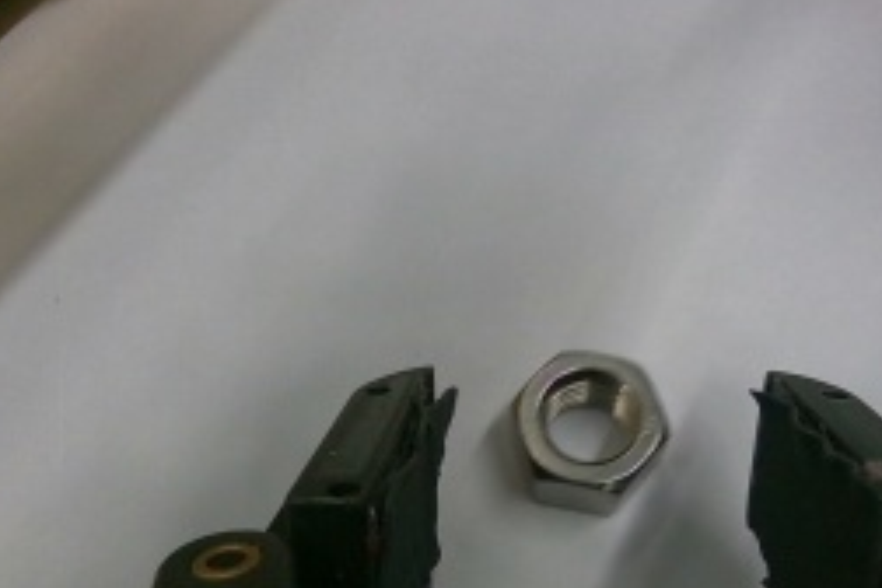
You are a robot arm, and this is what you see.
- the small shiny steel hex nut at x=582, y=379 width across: 2 centimetres
